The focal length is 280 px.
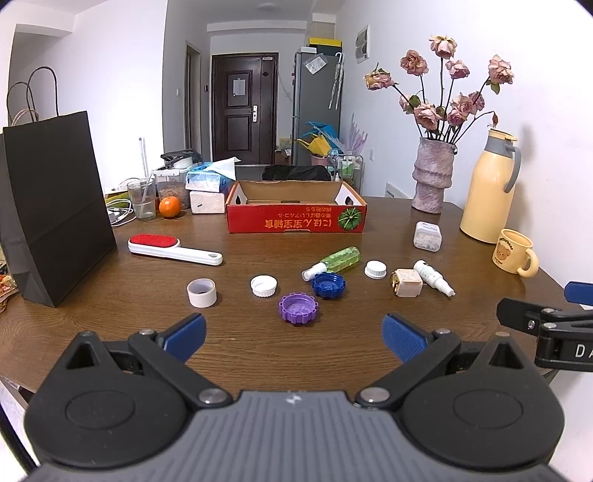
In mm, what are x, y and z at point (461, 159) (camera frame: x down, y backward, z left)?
(-382, -1011, -723)

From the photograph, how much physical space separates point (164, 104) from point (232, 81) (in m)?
2.285

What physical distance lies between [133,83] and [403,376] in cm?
335.8

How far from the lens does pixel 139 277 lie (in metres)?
0.474

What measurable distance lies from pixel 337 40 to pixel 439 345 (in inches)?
148.20

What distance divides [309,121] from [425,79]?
2.076m

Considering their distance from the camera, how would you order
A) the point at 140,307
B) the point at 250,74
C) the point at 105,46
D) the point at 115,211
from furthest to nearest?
the point at 250,74
the point at 105,46
the point at 115,211
the point at 140,307

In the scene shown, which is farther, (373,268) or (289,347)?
(373,268)

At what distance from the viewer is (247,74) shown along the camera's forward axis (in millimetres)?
4231

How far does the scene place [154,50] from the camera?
2.120 m

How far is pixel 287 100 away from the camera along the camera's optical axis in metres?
4.525

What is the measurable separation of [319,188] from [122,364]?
32.19 inches

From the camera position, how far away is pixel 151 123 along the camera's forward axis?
2512mm

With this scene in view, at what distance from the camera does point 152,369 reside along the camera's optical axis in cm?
7.0

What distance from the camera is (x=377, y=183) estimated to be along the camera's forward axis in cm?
206.7

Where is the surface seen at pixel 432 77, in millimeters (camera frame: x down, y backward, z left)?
(-889, -1125, -719)

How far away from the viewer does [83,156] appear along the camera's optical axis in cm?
43.6

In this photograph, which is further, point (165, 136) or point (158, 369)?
point (165, 136)

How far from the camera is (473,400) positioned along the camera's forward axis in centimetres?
5.0

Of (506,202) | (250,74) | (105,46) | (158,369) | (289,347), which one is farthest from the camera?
(250,74)

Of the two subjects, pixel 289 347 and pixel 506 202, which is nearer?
pixel 289 347

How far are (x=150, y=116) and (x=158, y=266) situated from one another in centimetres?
276.4

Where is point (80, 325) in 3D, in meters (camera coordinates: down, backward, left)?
(0.128, -0.339, 0.351)
